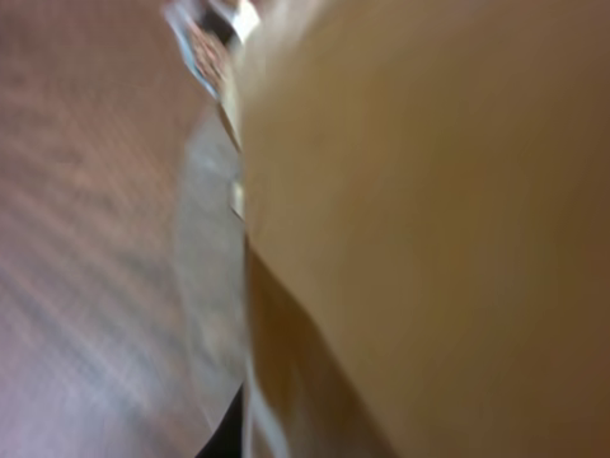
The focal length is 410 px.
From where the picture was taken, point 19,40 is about 244 mm away.
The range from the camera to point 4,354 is 198 mm.
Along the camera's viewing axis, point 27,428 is 192 mm out.
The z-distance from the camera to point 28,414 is 194 mm.
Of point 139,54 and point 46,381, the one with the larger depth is point 139,54.
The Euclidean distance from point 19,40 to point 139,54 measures 68 mm.
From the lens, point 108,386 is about 205 mm away.
